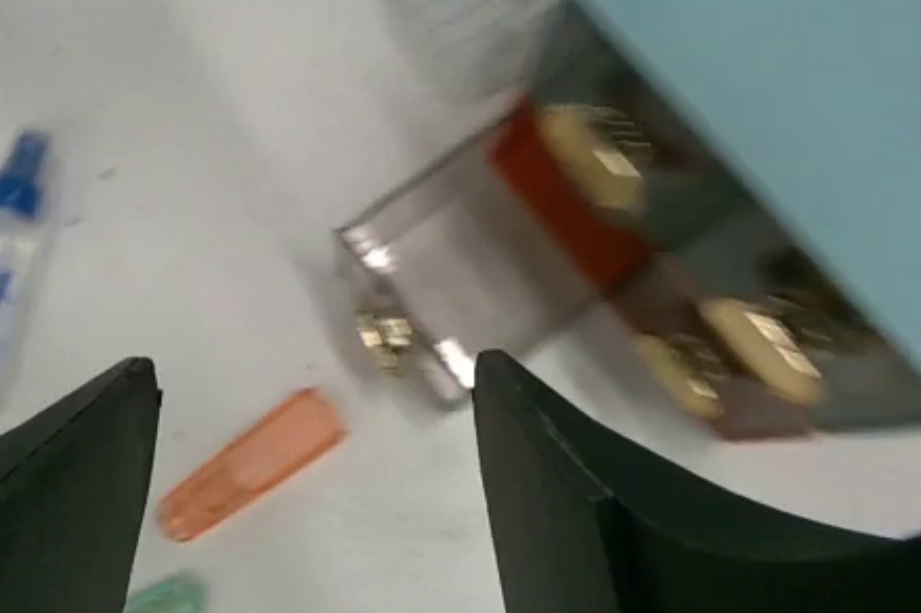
Q1. Along the image's horizontal, which way should someone push the blue cap at 15,187 to move it toward the orange translucent tube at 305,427, left or right?
A1. Right

Q2. From the camera's view, can you rule out the orange translucent tube being to the right of the brass knob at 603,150?
A2. Yes

Q3. If the brass knob were nudged slightly rightward in the image, would it get farther sideways from the blue cap at 15,187?
A3. Yes

